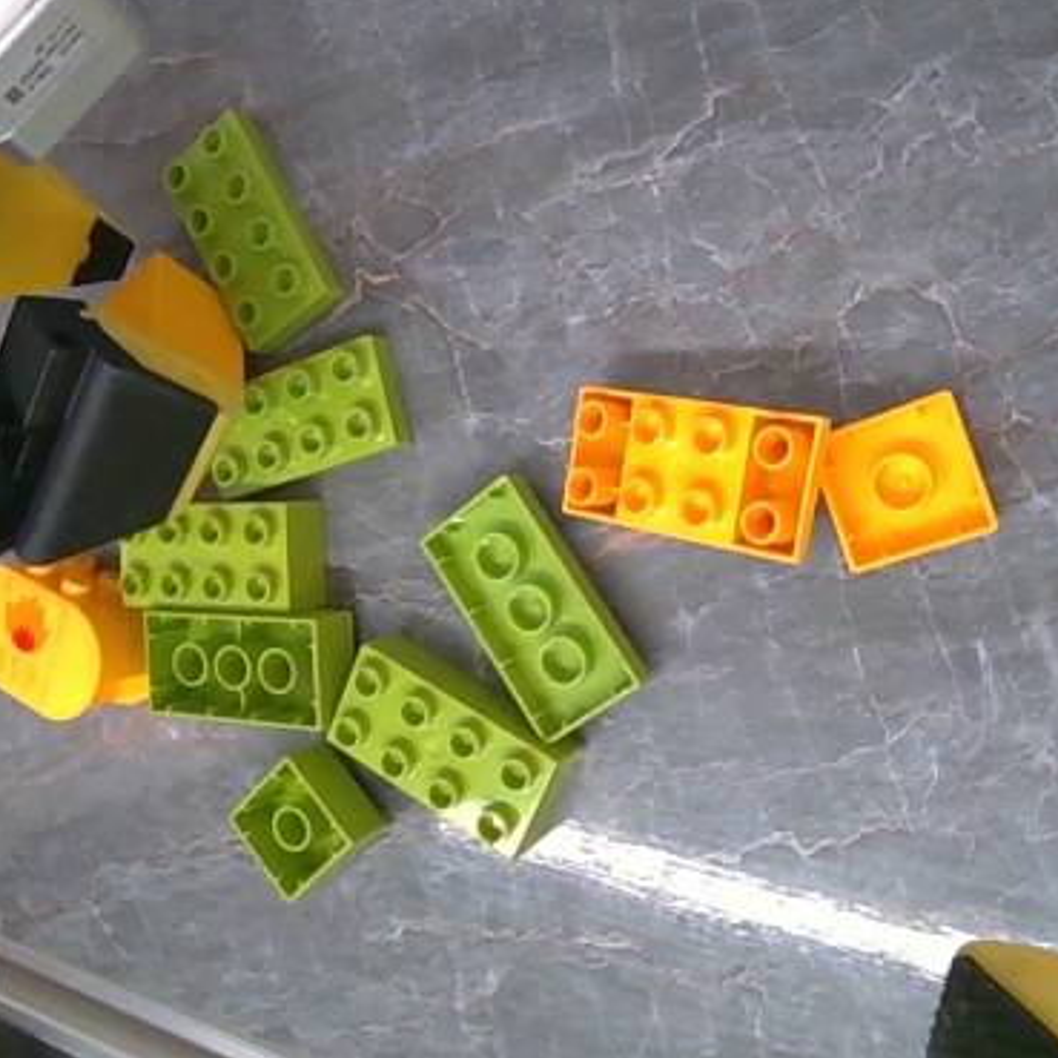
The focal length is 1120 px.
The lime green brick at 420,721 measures 3.4 centimeters across.
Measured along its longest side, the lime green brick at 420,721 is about 6.4 centimeters.
